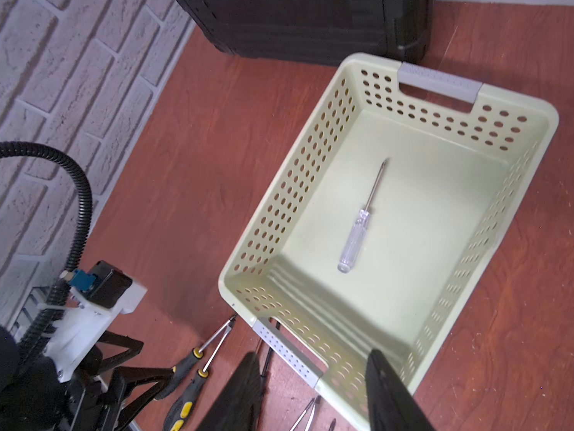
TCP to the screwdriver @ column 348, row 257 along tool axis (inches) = 8.0
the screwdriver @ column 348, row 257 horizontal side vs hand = right
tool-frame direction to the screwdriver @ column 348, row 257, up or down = down
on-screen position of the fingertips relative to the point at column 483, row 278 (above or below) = below
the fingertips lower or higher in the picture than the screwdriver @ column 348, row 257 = lower
